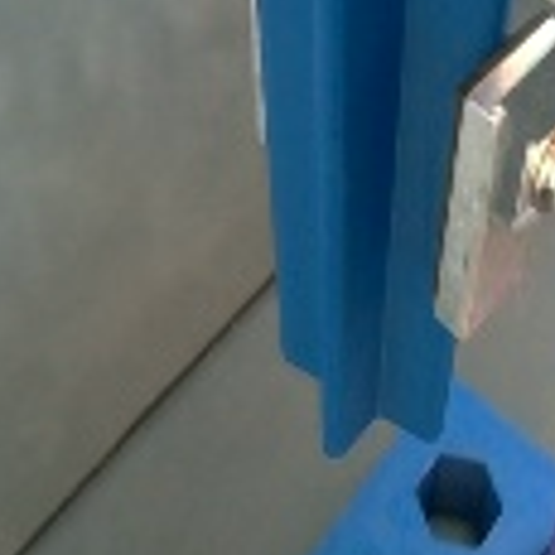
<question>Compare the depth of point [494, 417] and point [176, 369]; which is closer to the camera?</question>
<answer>Point [494, 417] is closest.</answer>
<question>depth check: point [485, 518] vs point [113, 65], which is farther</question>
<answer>Point [113, 65], by depth.</answer>
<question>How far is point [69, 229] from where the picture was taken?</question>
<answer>Around 0.452 m.</answer>
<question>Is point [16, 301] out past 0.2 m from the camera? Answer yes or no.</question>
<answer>Yes</answer>
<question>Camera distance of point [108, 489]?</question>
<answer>Its depth is about 0.451 m.</answer>
